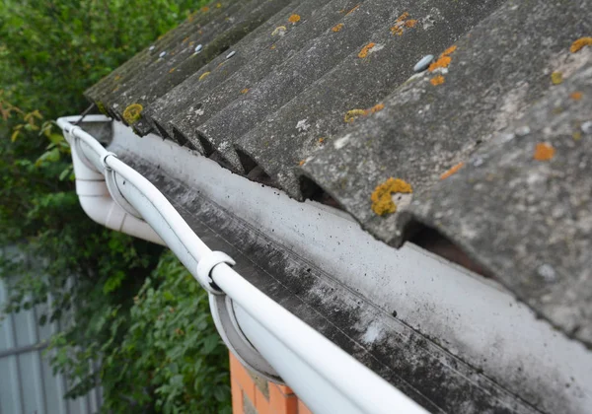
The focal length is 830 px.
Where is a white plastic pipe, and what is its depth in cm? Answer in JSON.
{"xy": [102, 195], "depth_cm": 189.8}
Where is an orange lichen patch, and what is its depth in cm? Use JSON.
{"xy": [385, 195], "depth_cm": 81.8}
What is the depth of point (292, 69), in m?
1.107
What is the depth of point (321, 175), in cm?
84.8
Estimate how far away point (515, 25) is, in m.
0.865
